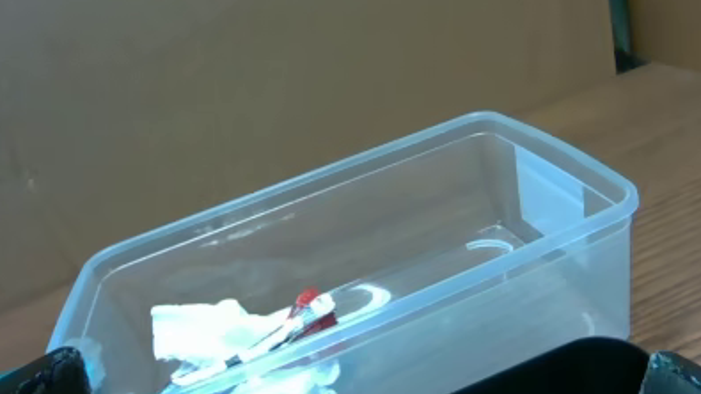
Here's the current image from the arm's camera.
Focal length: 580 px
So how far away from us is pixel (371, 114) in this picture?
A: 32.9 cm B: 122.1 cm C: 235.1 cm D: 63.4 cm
D
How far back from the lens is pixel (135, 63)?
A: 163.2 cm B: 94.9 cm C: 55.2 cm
C
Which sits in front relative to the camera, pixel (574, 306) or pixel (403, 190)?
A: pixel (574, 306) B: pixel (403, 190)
A
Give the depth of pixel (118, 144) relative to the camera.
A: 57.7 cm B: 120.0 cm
A
